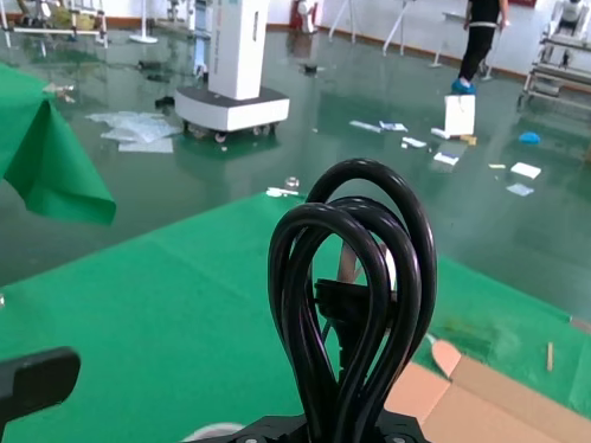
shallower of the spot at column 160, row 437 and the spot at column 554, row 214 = spot at column 160, row 437
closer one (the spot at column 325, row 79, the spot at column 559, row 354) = spot at column 559, row 354
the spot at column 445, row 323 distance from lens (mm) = 560
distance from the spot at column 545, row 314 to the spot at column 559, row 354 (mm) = 81
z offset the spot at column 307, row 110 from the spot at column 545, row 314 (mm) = 3435
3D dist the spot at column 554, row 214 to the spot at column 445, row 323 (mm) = 2790
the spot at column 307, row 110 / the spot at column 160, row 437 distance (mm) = 3828
